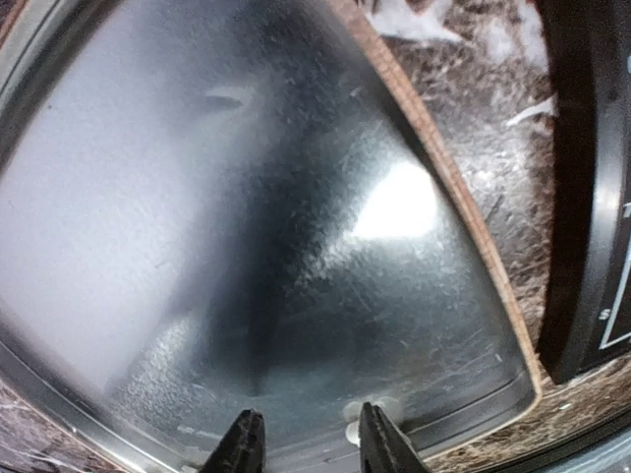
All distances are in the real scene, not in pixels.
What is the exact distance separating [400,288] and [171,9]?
79mm

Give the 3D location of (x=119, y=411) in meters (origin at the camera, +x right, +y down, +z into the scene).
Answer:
(-0.080, 0.072, 0.115)

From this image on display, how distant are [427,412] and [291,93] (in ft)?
0.361

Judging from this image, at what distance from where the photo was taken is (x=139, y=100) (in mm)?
60

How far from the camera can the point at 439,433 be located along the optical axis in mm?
110

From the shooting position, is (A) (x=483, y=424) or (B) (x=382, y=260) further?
(A) (x=483, y=424)

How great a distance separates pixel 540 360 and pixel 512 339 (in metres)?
0.019

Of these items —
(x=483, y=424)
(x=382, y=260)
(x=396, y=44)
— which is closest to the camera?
(x=396, y=44)

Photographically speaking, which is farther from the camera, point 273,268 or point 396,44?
point 273,268

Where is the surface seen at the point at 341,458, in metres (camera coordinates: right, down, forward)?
(0.011, 0.089, 0.121)

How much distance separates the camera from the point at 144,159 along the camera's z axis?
6.7 centimetres

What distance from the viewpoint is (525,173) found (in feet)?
0.228

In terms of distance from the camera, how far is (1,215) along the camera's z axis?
0.072 metres

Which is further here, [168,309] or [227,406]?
[227,406]

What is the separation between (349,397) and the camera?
10.1cm

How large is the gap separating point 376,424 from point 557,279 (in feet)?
0.203

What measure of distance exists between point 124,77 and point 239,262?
4.8 cm

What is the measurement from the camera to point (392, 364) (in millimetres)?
96

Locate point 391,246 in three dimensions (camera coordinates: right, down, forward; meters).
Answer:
(0.017, 0.002, 0.078)

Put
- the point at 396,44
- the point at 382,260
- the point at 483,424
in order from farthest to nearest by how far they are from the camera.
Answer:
the point at 483,424 → the point at 382,260 → the point at 396,44

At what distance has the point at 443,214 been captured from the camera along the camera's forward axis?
74 mm

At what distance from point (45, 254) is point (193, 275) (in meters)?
0.047

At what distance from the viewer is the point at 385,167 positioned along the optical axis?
6.9 cm
